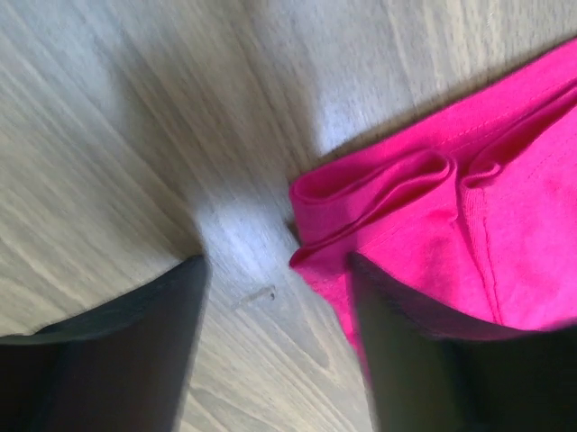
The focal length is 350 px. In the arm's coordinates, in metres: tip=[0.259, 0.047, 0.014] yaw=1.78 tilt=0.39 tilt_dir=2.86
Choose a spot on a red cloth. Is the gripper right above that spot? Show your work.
Red cloth: at (460, 202)
Spot straight below the gripper: (275, 251)
Offset right in the picture ≈ 0.074 m
Offset up in the picture ≈ 0.023 m
Picture right, in the arm's axes = (cos(yaw), sin(yaw)) = (cos(1.78), sin(1.78)) = (-0.208, 0.978)
Picture up, in the arm's axes = (-sin(yaw), cos(yaw)) = (-0.978, -0.208)
Move = offset right · picture right + offset up · picture up = 0.074 · (-0.208, 0.978) + 0.023 · (-0.978, -0.208) = (-0.038, 0.068) m
Goal = tip + move = (0.259, 0.047) + (-0.038, 0.068) = (0.221, 0.115) m
Distance to move = √((-0.038)² + 0.068²) = 0.078 m
Lined up (within 0.02 m)? 0.078 ≥ 0.02, so no
